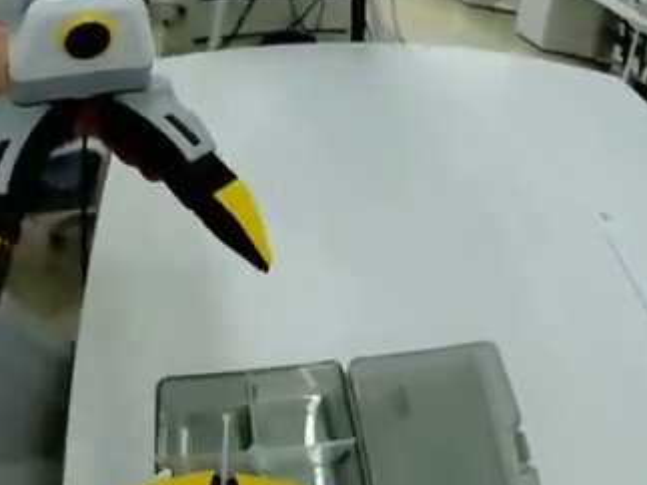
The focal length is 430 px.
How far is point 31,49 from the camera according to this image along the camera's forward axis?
15.0 centimetres

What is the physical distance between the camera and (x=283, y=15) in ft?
7.648

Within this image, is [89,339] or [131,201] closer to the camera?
[89,339]

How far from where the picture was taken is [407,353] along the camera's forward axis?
0.274 metres

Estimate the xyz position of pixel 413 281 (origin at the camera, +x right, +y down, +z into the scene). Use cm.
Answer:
(7.9, 3.2, 36.4)

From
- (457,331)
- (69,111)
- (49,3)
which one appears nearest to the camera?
(49,3)

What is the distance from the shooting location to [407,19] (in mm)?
3224

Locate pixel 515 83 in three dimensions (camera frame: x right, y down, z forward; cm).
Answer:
(37.3, -29.8, 70.1)

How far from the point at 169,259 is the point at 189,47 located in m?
2.699

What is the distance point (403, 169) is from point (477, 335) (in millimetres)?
214

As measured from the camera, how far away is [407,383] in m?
0.268

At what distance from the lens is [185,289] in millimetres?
339

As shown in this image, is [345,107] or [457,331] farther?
[345,107]

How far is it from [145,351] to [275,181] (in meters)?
0.225

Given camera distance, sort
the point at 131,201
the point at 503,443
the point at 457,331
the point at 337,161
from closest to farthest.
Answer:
the point at 503,443 < the point at 457,331 < the point at 131,201 < the point at 337,161

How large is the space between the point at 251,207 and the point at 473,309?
225mm

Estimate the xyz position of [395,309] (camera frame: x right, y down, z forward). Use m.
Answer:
(0.060, 0.053, 0.343)

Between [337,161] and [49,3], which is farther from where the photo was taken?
[337,161]

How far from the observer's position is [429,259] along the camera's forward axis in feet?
1.258

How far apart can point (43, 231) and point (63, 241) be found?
12.9 centimetres

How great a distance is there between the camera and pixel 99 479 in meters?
0.222

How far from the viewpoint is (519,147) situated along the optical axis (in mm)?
540
